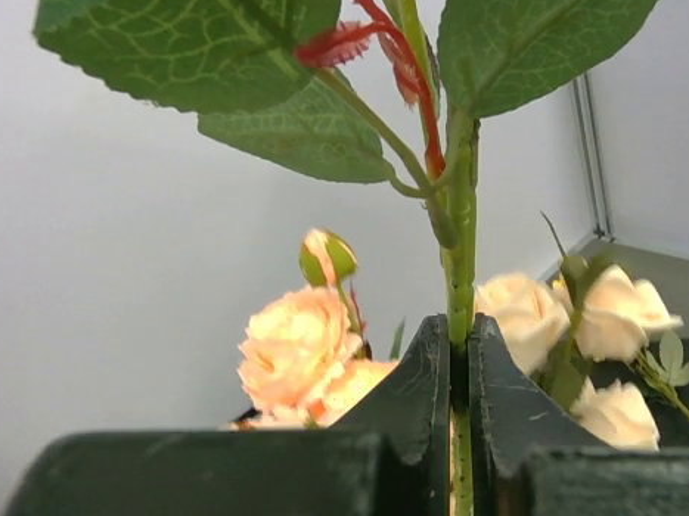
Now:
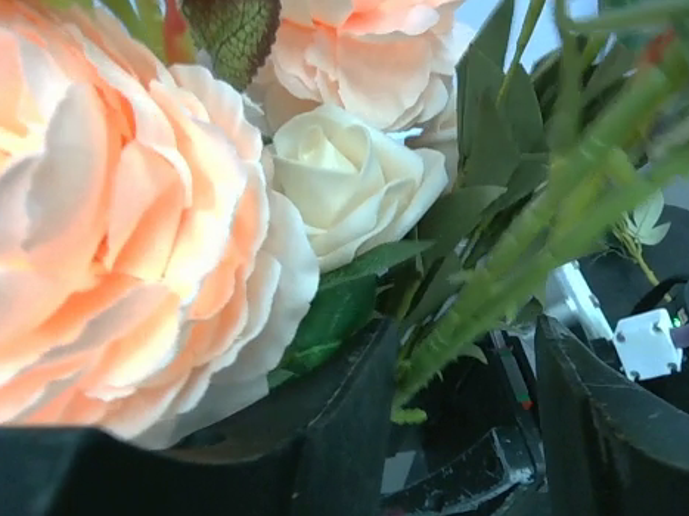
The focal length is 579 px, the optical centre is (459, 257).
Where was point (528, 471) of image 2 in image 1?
out of view
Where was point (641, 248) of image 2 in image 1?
[675, 392]
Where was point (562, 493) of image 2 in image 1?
on the gripper
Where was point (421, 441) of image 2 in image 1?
out of view
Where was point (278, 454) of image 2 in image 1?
on the gripper
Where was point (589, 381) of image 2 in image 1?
on the gripper
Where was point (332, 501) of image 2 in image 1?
on the gripper
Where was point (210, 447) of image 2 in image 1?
on the gripper
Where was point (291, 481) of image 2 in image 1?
on the gripper
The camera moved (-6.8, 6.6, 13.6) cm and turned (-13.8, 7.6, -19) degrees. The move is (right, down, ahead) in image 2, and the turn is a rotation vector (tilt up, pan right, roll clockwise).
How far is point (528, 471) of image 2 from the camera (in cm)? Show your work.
In image 1: out of view, so can't triangulate
Depth ≈ 22.3 cm
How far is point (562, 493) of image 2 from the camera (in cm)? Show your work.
In image 1: it moves with the camera, so can't triangulate
Depth ≈ 11.1 cm
